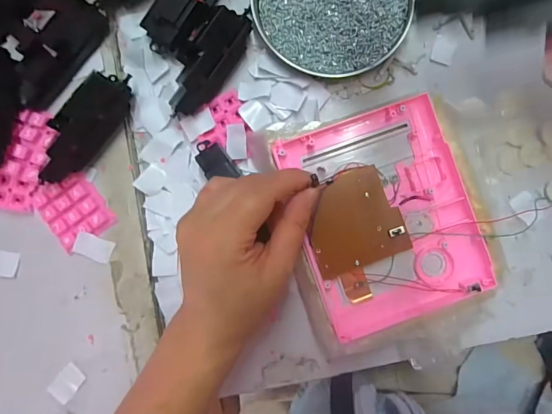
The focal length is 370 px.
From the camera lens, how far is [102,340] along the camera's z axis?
34.2cm

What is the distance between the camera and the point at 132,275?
0.34 m

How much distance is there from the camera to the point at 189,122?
0.32 meters

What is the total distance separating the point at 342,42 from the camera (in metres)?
0.31

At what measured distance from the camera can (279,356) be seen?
1.102 feet

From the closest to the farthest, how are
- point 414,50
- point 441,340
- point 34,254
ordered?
point 441,340, point 414,50, point 34,254

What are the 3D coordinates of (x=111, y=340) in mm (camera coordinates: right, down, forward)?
(-136, 111, 340)

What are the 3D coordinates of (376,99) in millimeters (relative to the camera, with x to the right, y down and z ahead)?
(91, -98, 317)

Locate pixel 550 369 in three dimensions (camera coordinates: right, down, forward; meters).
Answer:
(0.410, 0.242, 0.513)

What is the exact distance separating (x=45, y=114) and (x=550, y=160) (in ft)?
1.45

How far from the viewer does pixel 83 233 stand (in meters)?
0.33

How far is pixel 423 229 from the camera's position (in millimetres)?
287

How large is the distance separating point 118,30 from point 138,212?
0.533 feet

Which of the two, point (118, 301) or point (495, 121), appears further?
point (118, 301)

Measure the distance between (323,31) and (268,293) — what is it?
0.23m

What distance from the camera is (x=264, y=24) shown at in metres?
0.31

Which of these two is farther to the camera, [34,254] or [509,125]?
[34,254]

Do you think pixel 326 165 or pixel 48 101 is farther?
pixel 48 101

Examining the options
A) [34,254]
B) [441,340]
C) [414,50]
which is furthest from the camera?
[34,254]

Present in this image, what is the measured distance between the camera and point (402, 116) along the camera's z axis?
0.928ft

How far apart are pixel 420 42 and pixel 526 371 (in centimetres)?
35.4

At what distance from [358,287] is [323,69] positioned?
0.19m

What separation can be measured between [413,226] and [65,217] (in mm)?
289
